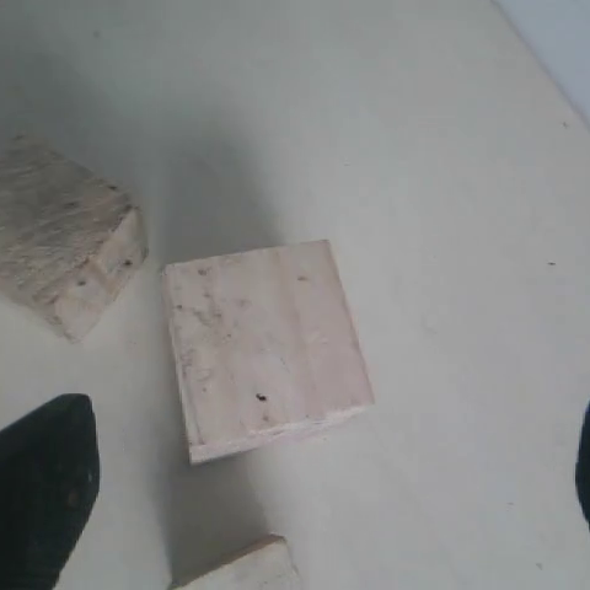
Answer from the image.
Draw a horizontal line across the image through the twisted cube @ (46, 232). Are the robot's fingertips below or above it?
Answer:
below
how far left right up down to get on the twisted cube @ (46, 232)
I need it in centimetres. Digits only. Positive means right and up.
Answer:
[-9.8, 1.1]
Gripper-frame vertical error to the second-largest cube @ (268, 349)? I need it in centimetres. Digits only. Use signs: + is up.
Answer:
-2.0
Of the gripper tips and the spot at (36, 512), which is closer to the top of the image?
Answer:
the gripper tips
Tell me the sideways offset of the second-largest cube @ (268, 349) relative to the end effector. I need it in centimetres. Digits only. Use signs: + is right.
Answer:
-2.1
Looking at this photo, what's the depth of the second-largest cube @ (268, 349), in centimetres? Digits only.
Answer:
19.5
